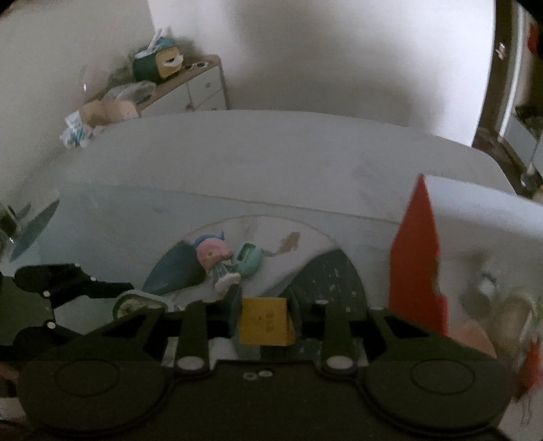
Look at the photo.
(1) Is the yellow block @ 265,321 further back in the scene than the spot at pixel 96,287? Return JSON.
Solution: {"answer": false}
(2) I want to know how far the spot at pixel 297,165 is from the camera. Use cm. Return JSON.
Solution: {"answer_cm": 37.0}
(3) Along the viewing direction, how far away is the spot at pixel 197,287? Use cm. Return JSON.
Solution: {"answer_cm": 25.1}
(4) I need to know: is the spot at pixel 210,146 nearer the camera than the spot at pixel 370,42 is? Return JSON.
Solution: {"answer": true}
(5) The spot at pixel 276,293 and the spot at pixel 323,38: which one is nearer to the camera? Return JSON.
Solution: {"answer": "spot at pixel 276,293"}
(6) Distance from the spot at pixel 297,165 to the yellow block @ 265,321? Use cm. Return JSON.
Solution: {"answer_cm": 29.2}
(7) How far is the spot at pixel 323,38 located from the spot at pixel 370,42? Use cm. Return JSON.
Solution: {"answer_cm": 19.2}
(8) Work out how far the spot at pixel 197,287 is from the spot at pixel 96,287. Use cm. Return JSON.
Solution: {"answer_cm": 10.8}
